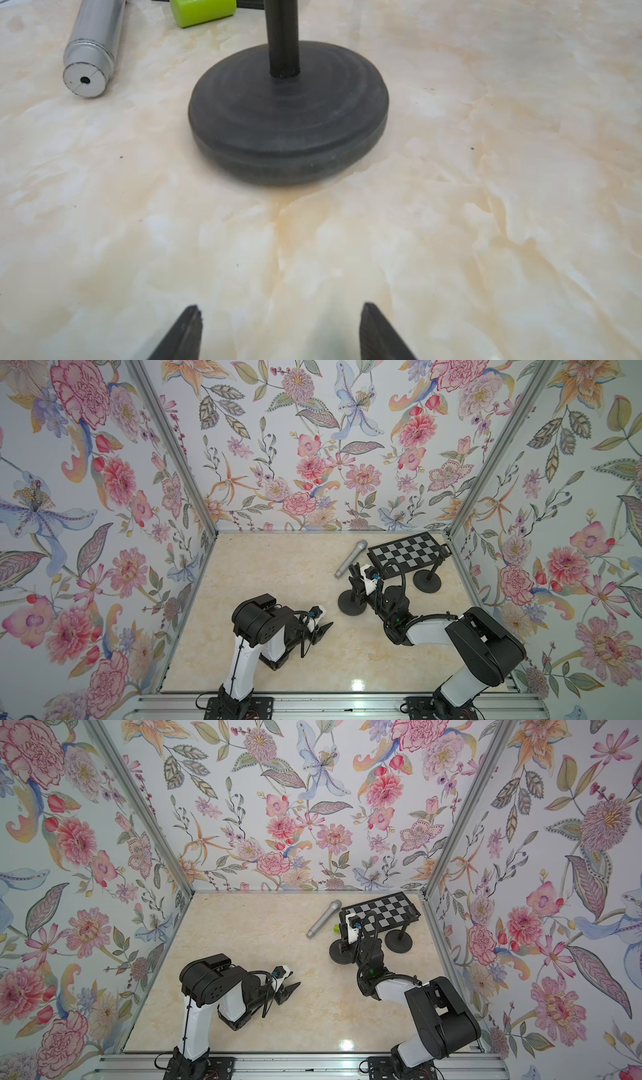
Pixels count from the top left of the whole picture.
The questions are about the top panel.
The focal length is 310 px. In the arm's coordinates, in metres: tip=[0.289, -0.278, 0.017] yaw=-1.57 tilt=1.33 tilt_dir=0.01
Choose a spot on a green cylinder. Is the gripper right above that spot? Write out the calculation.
Green cylinder: at (203, 4)
Going straight down, the gripper lands at: (283, 346)
Error right in the picture ~ -0.076 m
Error up in the picture ~ 0.272 m
Picture right, in the arm's axes = (cos(yaw), sin(yaw)) = (cos(-1.57), sin(-1.57)) = (0.001, -1.000)
Picture up, in the arm's axes = (-sin(yaw), cos(yaw)) = (1.000, 0.001)
Move = error right * picture right + error up * picture up = -0.076 * (0.001, -1.000) + 0.272 * (1.000, 0.001) = (0.272, 0.076) m
Goal = tip + move = (0.289, -0.278) + (0.272, 0.076) = (0.561, -0.202) m
Length of the move = sqrt(0.272**2 + 0.076**2) = 0.282 m
Lined up (within 0.02 m)? 0.282 >= 0.02, so no
